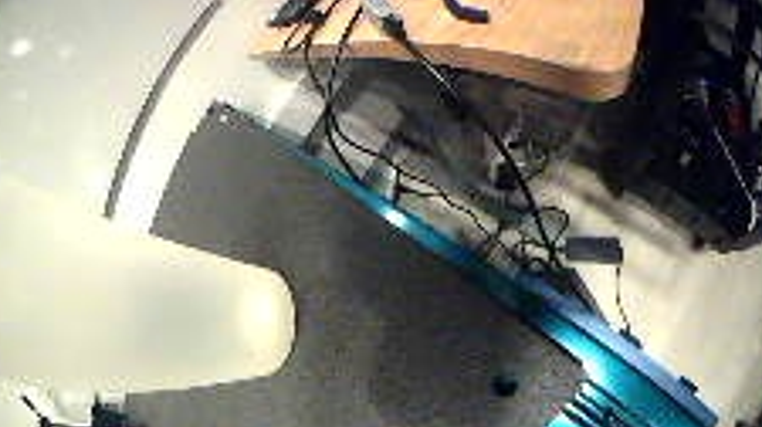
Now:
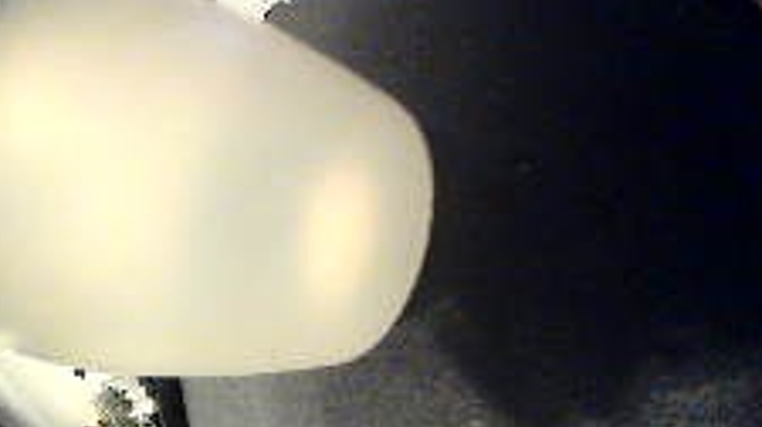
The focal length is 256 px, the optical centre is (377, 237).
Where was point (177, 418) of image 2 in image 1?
out of view
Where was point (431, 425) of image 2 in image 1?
[289, 393]
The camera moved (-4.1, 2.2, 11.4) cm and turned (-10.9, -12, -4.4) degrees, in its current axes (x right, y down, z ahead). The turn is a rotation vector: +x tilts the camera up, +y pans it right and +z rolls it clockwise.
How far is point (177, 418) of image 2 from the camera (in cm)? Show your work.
In image 1: out of view, so can't triangulate
Depth ~ 38.9 cm
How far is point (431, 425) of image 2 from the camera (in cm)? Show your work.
In image 1: (289, 393)
Lens distortion: too large to triangulate
Depth ~ 4.8 cm
